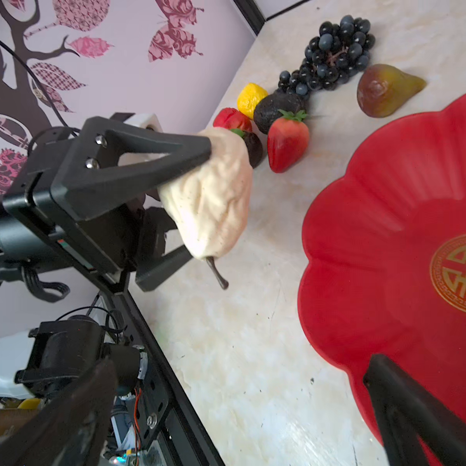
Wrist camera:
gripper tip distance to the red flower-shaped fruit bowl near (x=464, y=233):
22.2 cm
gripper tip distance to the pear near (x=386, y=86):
30.7 cm
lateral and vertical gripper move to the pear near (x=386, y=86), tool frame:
15.4 cm right; 8.6 cm up
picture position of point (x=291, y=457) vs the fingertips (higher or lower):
lower
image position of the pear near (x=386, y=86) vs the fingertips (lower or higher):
higher
